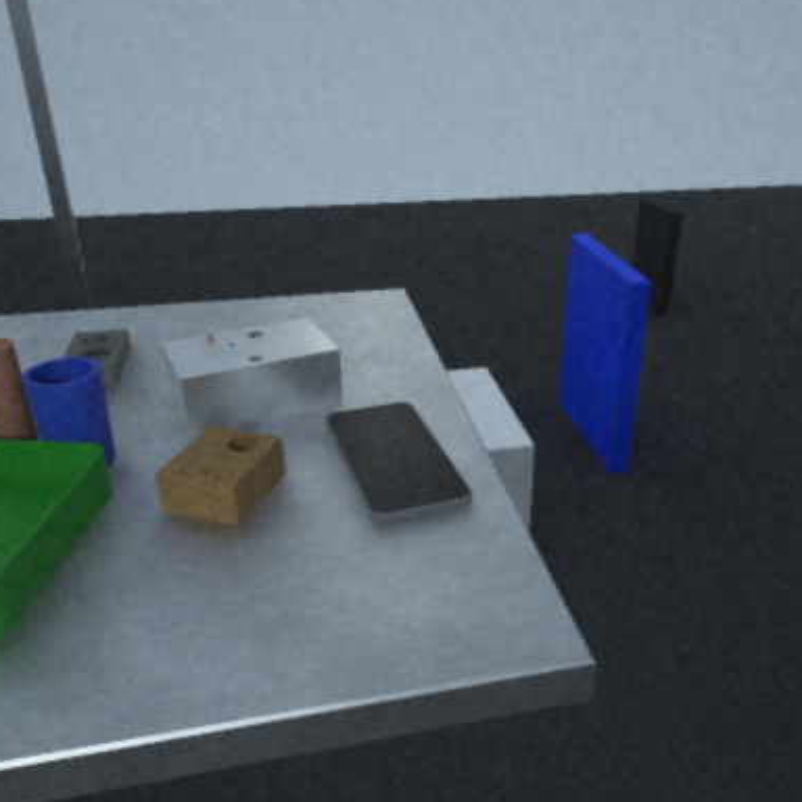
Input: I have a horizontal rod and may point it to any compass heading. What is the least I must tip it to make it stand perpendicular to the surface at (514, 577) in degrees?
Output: 90 degrees
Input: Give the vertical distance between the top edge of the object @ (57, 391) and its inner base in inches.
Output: 2.5 inches
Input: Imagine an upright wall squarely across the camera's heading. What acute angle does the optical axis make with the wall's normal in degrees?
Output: 27 degrees
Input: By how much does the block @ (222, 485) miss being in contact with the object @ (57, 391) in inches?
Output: 2.7 inches
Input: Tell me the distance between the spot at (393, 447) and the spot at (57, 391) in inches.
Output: 8.9 inches
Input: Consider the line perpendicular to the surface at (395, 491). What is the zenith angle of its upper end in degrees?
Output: 0 degrees
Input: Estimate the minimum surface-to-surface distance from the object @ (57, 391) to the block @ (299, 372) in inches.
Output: 2.0 inches
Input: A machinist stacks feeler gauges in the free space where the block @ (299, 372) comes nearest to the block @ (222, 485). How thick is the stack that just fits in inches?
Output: 1.7 inches
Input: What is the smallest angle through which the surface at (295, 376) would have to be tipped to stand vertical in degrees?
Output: 0 degrees
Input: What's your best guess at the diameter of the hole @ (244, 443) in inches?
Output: 0.8 inches
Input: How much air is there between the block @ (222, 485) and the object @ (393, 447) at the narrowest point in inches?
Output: 1.6 inches
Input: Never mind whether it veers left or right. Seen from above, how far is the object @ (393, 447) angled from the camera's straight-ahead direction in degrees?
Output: 16 degrees
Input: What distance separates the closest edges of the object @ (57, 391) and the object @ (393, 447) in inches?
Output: 6.0 inches
